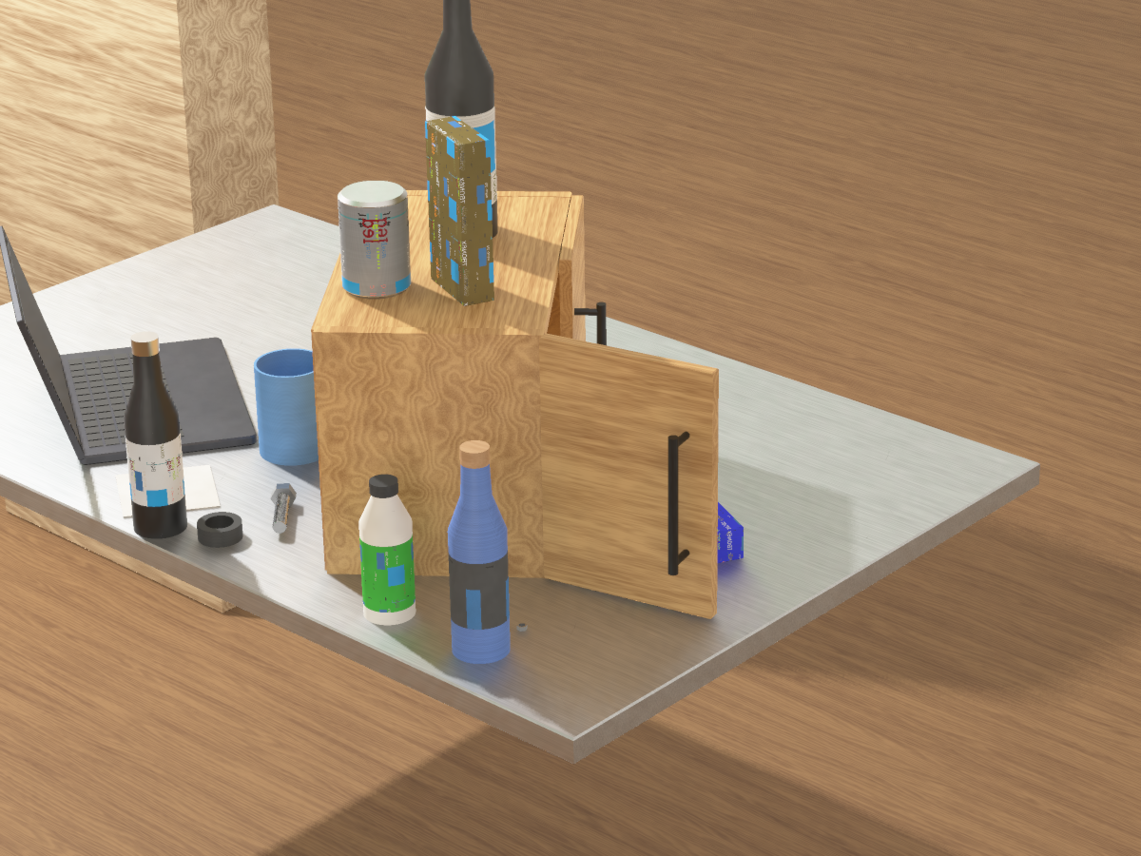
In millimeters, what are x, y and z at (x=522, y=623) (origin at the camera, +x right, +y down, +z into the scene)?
(-50, 203, 3016)

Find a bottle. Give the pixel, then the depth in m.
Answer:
[478,564], 2.902 m

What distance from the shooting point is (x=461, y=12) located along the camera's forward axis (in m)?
3.14

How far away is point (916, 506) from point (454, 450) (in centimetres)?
55.1

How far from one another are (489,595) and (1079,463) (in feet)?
7.51

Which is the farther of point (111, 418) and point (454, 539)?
point (111, 418)

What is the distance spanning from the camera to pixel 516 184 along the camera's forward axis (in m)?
6.28

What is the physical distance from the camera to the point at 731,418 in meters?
3.48

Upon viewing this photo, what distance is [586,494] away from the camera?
3039 millimetres

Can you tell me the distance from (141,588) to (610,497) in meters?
1.78

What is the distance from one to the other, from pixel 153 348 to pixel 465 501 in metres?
0.45

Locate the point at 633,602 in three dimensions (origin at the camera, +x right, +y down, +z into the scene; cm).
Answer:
(6.7, 18.4, 306.4)

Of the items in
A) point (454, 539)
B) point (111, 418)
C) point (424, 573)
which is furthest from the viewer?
point (111, 418)

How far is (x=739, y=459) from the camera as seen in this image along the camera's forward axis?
3.37 metres

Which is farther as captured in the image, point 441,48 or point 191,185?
point 191,185

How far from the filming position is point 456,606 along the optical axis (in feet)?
9.62

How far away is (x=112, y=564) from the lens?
15.463 ft

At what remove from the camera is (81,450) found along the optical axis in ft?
11.07
